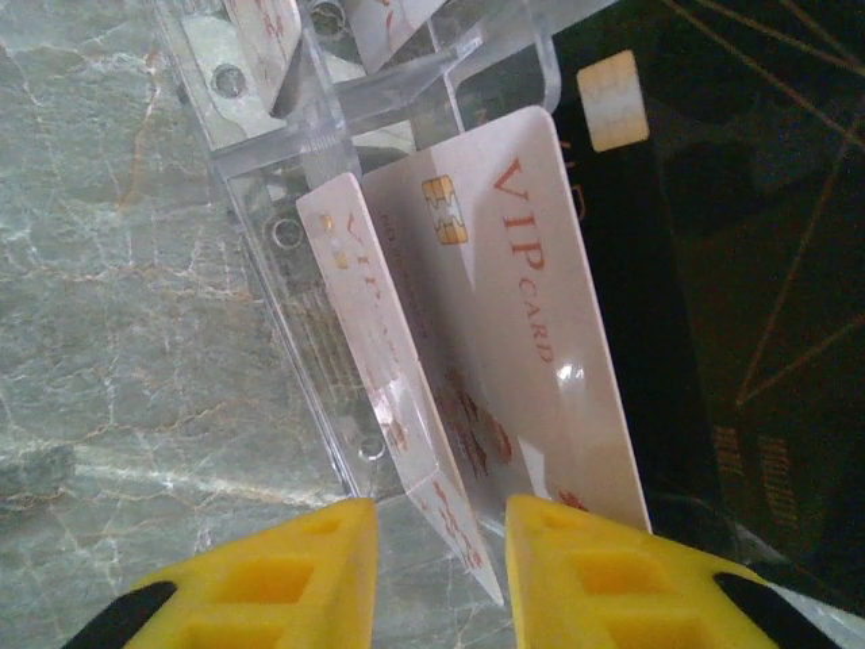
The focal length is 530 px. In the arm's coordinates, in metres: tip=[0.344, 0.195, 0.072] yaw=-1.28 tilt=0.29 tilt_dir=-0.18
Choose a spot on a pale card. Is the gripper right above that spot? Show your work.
Pale card: at (334, 215)
Going straight down, the gripper lands at: (434, 497)
Gap right in the picture ≈ -0.017 m
Gap up in the picture ≈ 0.053 m
Picture right, in the arm's axes = (cos(yaw), sin(yaw)) = (cos(-1.28), sin(-1.28)) = (0.287, -0.958)
Picture up, in the arm's axes = (-sin(yaw), cos(yaw)) = (0.958, 0.287)
Move = gap right * picture right + gap up * picture up = -0.017 * (0.287, -0.958) + 0.053 * (0.958, 0.287) = (0.046, 0.031) m
Goal = tip + move = (0.344, 0.195) + (0.046, 0.031) = (0.390, 0.226) m
Distance to move = sqrt(0.046^2 + 0.031^2) = 0.055 m
Lined up (within 0.02 m)? 0.055 >= 0.02, so no
